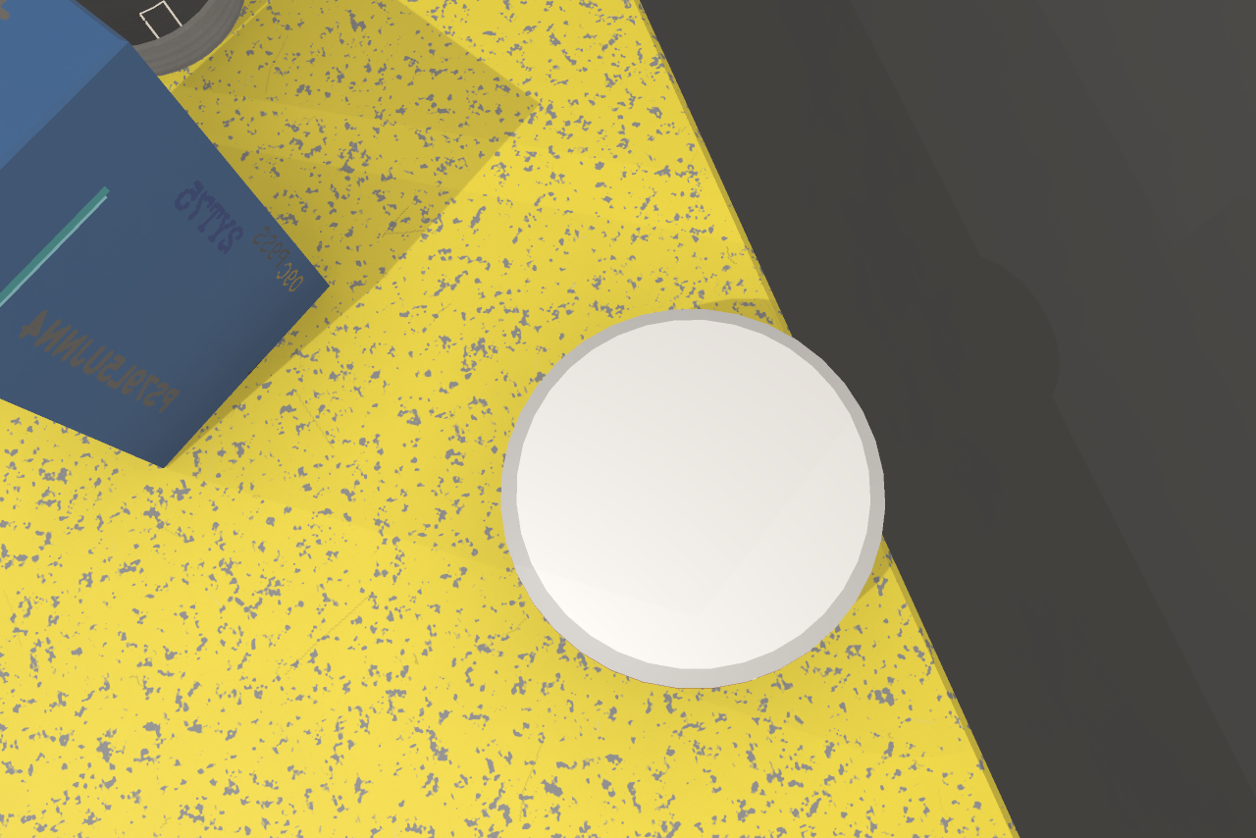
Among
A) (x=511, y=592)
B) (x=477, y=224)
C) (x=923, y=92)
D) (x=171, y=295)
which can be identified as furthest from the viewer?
(x=923, y=92)

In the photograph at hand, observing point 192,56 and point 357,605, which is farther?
point 192,56

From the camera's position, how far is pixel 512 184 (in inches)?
11.36

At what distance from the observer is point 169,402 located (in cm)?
25.4

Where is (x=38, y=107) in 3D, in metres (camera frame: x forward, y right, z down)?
(0.170, -0.094, -0.050)

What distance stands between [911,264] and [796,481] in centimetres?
49.7

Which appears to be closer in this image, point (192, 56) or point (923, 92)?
point (192, 56)

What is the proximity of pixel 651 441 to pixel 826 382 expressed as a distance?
4.1 cm

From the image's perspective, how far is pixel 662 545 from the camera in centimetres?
23.0

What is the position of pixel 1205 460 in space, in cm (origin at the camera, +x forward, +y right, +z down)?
(45.6, 24.6, 1.8)

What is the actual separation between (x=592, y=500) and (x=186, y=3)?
0.570 feet

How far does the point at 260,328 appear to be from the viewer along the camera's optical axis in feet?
0.874

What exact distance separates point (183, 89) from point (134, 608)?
0.468 feet

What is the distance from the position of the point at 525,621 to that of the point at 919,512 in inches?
26.38

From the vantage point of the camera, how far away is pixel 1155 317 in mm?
452

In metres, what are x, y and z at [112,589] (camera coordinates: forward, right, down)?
(0.265, -0.128, 0.042)

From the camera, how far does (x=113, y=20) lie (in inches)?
10.75

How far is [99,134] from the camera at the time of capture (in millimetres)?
181

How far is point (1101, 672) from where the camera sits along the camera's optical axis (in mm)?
644

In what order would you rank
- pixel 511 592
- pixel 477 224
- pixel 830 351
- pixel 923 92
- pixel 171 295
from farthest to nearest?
1. pixel 830 351
2. pixel 923 92
3. pixel 477 224
4. pixel 511 592
5. pixel 171 295

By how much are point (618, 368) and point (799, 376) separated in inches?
1.59

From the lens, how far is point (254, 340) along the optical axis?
0.268 m

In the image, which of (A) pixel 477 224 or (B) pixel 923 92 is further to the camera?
(B) pixel 923 92
